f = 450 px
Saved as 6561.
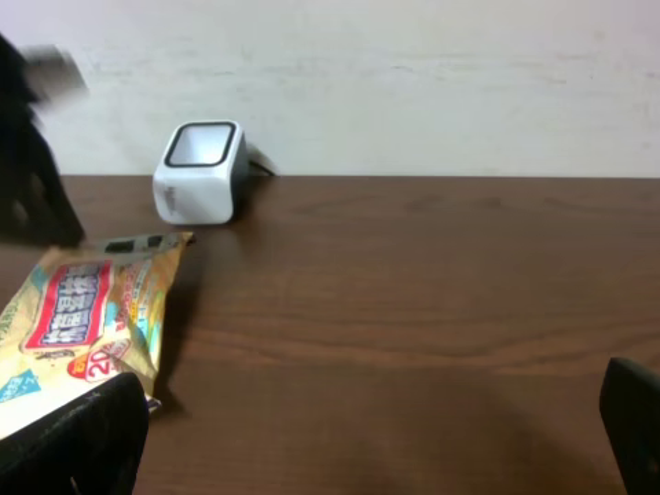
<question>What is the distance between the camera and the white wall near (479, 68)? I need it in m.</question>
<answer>~0.515 m</answer>
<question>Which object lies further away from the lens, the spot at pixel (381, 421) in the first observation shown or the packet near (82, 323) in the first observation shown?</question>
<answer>the packet near (82, 323) in the first observation shown</answer>
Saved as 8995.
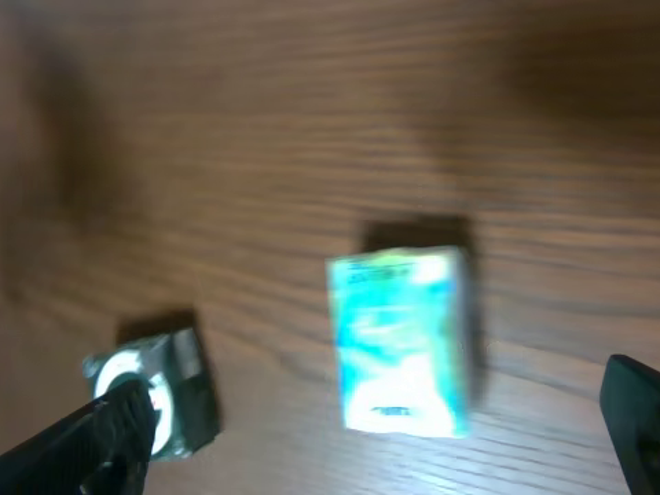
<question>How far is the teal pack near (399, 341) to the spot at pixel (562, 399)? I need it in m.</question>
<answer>~0.073 m</answer>
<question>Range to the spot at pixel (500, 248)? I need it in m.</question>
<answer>~0.182 m</answer>
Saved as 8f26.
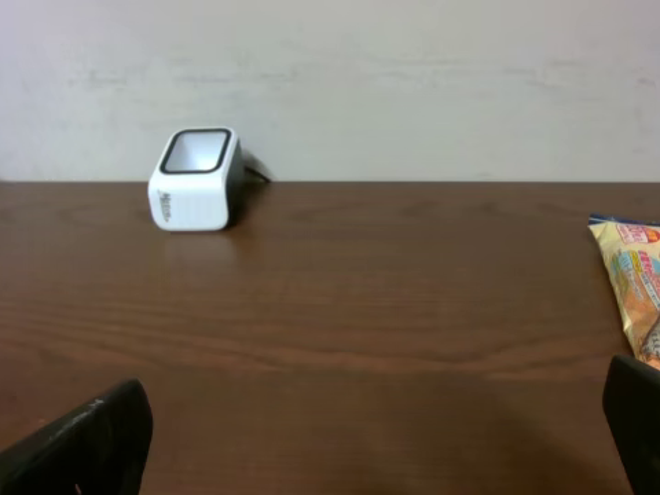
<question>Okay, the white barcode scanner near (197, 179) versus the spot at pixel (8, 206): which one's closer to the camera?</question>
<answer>the white barcode scanner near (197, 179)</answer>
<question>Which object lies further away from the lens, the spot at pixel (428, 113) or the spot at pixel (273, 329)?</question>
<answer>the spot at pixel (428, 113)</answer>
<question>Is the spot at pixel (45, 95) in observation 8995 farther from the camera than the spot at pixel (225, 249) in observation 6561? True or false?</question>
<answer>false</answer>
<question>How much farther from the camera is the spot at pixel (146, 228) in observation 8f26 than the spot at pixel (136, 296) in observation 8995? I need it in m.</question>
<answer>0.268 m</answer>
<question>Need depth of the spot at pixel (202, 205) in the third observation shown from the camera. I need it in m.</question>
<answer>~0.504 m</answer>
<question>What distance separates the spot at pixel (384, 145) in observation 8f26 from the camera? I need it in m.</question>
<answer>~0.583 m</answer>
